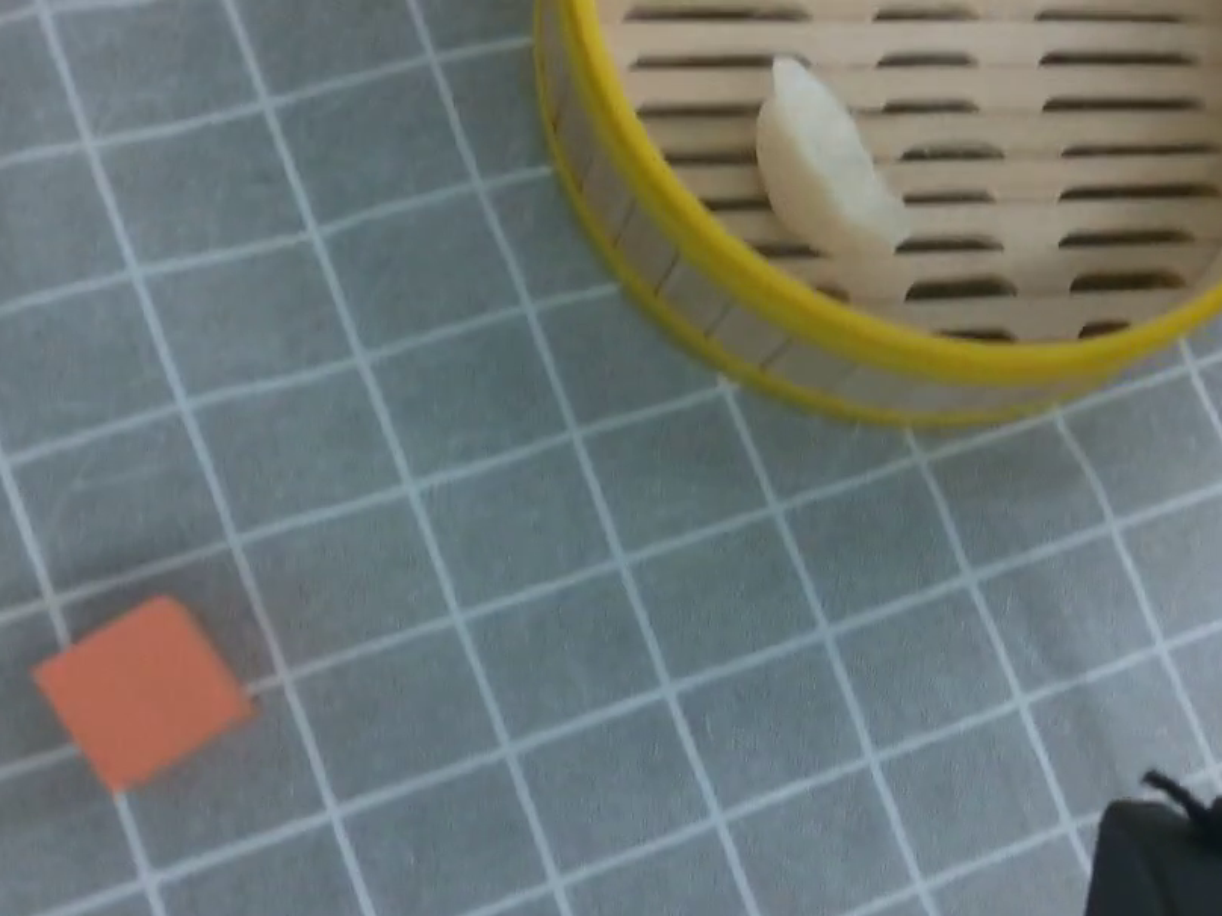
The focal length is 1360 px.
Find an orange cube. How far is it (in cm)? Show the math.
Pixel: (139, 685)
Endpoints: (103, 626), (182, 756)
Size in pixels = √((182 − 103)² + (756 − 626)²) = 152 px
Physical size ≈ 3.6 cm
Depth = focal length × physical size ÷ size in pixels = 1360 × 3.6 ÷ 152 = 32.2 cm
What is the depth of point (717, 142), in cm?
38.2
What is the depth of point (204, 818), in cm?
35.7
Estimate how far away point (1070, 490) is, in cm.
41.6
